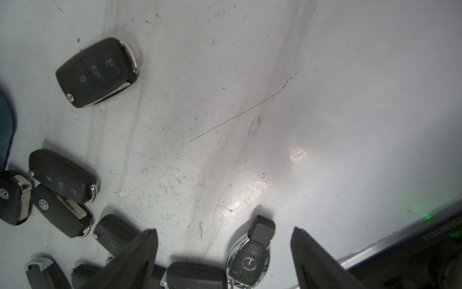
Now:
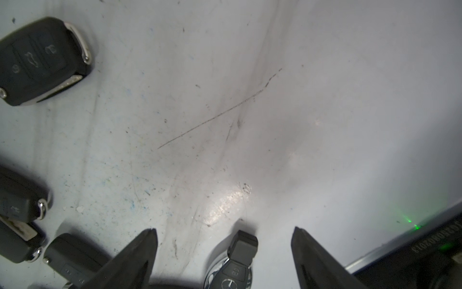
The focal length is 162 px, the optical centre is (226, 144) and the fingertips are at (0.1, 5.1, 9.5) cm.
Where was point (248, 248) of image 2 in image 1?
[266, 230]
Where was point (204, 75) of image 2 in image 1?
[229, 79]
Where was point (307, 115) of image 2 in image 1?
[319, 113]
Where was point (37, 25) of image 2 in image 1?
[101, 44]
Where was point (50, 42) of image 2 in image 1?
[110, 57]
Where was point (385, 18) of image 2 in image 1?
[391, 26]
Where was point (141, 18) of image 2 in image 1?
[178, 34]
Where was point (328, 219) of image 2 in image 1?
[340, 206]
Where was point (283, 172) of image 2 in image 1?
[298, 163]
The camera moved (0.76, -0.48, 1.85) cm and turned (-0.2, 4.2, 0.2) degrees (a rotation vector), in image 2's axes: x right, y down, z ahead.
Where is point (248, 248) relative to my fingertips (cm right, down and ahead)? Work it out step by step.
Match in image 1: (266, 230)
Lens distortion: small
Without the rotation = (266, 230) rotated by (0.2, -4.2, -0.2) degrees = (254, 228)
Shift in y = 228 - 248 = -20 px
Pixels from centre = 228 - 144 = 84 px
Depth = (focal length * move down - pixels from centre * move ahead) / shift = (162 * (-0.48) - 84 * 1.85) / (-20) = (-77.76 - 155.4) / (-20) = -233.16 / (-20) = 11.7 cm
Right of the camera ≈ 1.6 cm
Down from the camera ≈ 7.1 cm
From the fingertips = (right, down, depth) - fingertips = (1.6, 7.1, 11.7) - (0.1, 5.1, 9.5) = (1.5, 2.0, 2.2) cm
Between the fingers? no
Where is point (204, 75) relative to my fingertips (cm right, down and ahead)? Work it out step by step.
Match in image 1: (229, 79)
Lens distortion: small
Without the rotation = (229, 79) rotated by (0.2, -4.2, -0.2) degrees = (217, 78)
Shift in x = 217 - 204 = 13 px
Pixels from centre = 217 - 226 = -9 px
Depth = (focal length * move right - pixels from centre * move ahead) / shift = (162 * 0.76 - (-9) * 1.85) / 13 = (123.12 - (-16.65)) / 13 = 139.77 / 13 = 10.8 cm
Right of the camera ≈ -1.5 cm
Down from the camera ≈ -4.3 cm
From the fingertips = (right, down, depth) - fingertips = (-1.5, -4.3, 10.8) - (0.1, 5.1, 9.5) = (-1.6, -9.4, 1.3) cm
Between the fingers? no
